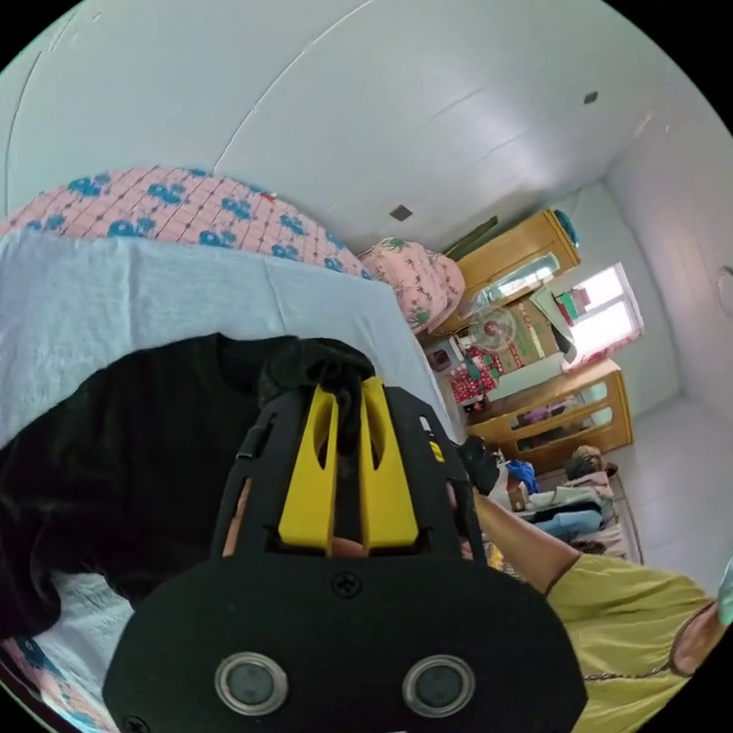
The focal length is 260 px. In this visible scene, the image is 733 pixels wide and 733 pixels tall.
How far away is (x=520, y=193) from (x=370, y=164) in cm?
200.4

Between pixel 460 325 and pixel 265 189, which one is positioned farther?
pixel 460 325

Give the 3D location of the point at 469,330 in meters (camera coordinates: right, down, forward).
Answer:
(1.287, -0.461, 3.105)

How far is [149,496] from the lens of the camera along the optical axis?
288mm

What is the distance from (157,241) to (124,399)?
437 millimetres

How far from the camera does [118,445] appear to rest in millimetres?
282

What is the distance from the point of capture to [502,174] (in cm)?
168.9

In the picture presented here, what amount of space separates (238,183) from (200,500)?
1.118 m

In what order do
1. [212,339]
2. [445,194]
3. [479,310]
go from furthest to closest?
[479,310] > [445,194] > [212,339]

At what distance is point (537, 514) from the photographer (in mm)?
1981

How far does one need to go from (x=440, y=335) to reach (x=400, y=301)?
1.615 meters

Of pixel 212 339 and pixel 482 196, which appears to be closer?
pixel 212 339

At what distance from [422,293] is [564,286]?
2.503 m

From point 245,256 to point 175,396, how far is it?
487mm

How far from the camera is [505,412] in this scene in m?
3.605

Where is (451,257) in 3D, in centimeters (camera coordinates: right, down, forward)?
(111.0, -141.1, 314.3)

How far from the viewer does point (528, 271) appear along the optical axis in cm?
286.7

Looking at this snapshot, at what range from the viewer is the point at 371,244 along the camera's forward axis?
2.042 metres

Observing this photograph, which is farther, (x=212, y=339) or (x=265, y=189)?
(x=265, y=189)

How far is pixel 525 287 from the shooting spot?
2911mm

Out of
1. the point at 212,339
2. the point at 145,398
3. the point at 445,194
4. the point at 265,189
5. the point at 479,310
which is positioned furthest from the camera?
the point at 479,310

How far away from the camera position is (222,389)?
1.580 feet

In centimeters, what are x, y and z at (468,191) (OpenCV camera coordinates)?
(87.0, -145.6, 181.8)
